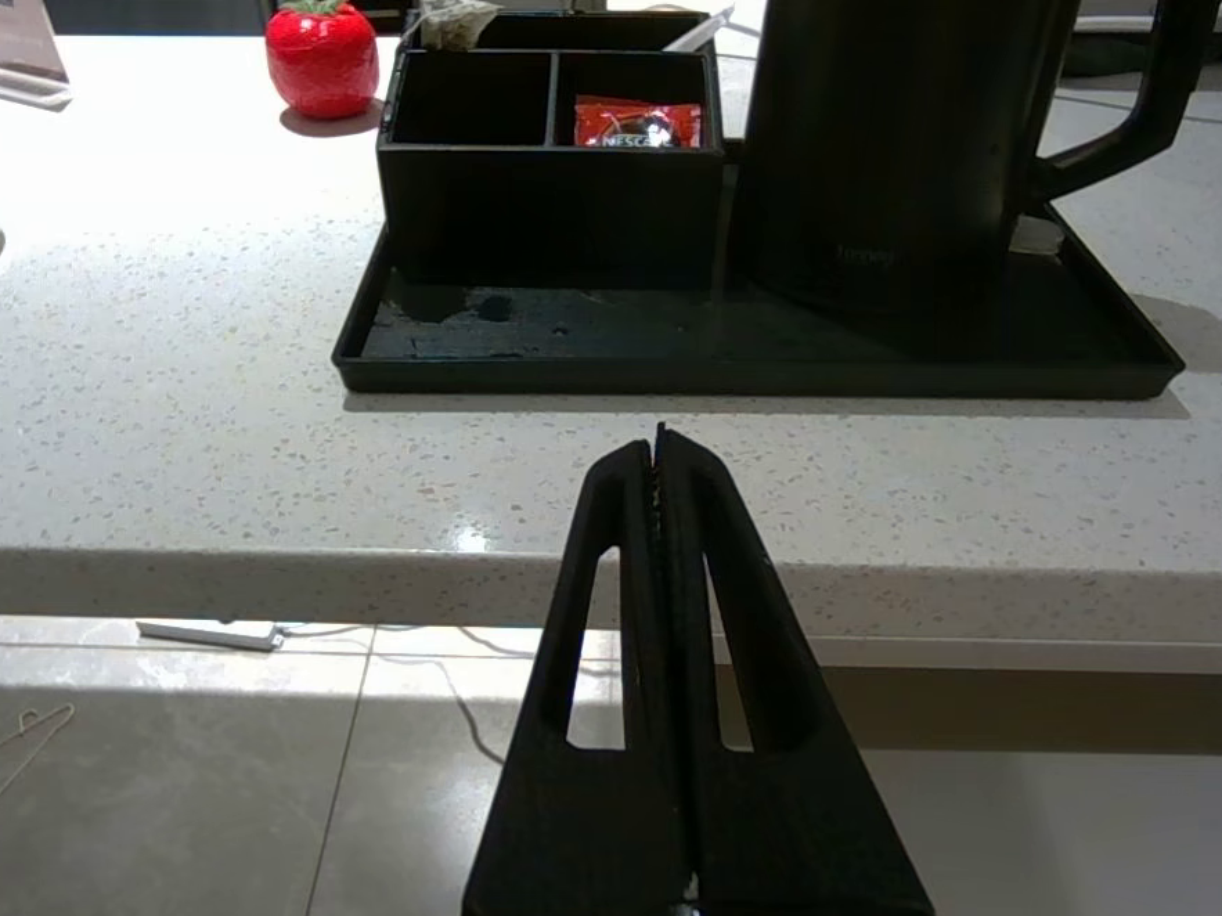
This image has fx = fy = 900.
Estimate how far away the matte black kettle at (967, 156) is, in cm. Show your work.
Real span: about 17.7 cm
Edges: (742, 156), (1152, 156)
Span in pixels = 1152 - 742 = 410 px
Distance = focal length * real span / span in pixels = 900 * 17.7 / 410 = 38.9 cm
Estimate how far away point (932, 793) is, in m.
0.710
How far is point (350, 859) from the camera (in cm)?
116.9
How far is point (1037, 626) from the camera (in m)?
0.322
